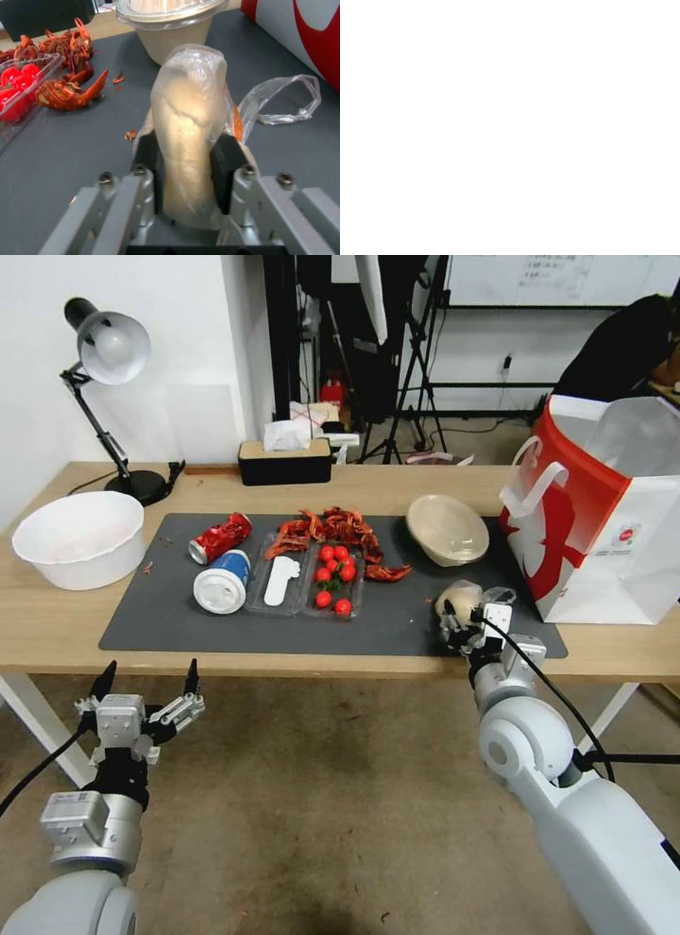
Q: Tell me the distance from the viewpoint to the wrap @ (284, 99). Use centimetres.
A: 15.8 cm
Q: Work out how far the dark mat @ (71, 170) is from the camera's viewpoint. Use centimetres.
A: 15.2 cm
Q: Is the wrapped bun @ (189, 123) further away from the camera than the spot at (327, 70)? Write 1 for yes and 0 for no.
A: 0
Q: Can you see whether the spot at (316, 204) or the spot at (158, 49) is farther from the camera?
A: The spot at (158, 49)
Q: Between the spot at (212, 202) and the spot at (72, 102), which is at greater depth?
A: The spot at (72, 102)
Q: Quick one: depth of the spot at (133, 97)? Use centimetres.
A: 21.4 cm
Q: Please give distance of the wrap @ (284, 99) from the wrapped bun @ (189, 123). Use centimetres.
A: 11.6 cm
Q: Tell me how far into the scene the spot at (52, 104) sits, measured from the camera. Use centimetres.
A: 19.8 cm
